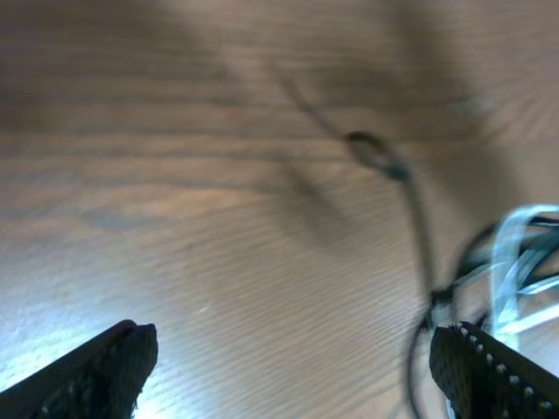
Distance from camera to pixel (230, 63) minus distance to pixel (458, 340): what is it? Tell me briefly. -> I'd say 13.0 centimetres.
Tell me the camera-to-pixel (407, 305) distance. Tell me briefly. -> It's 31.2 centimetres away.
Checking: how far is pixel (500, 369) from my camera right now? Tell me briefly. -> Pixel (500, 369) sits about 7.0 centimetres away.
